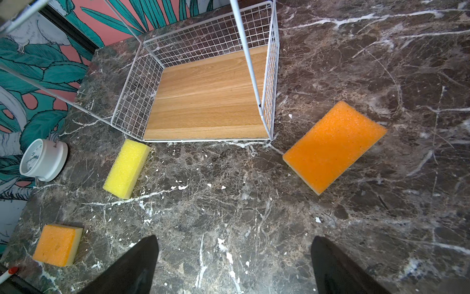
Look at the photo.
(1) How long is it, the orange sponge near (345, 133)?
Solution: 118 mm.
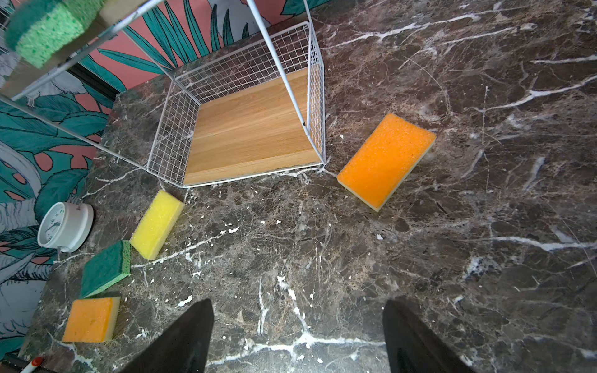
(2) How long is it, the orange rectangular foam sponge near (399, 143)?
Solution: 116 mm.
